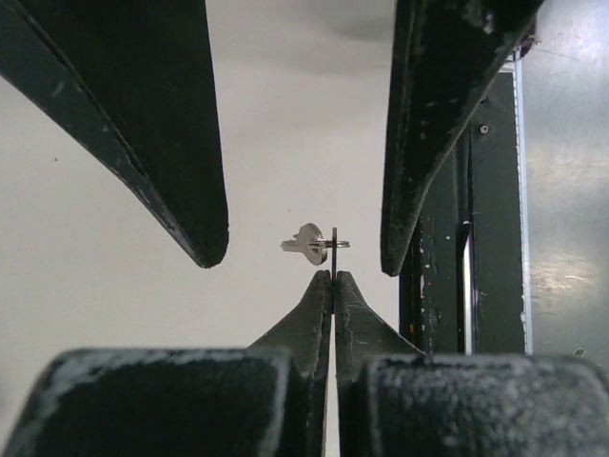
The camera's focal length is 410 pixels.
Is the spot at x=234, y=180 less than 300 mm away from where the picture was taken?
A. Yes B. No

B. No

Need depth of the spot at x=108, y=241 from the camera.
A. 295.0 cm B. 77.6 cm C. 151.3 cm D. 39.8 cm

D. 39.8 cm

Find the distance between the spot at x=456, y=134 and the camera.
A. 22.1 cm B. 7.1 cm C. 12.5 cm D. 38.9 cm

B. 7.1 cm

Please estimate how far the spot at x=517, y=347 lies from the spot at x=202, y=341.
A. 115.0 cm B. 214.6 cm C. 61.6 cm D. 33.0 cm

D. 33.0 cm

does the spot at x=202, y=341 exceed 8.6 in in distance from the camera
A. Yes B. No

A. Yes

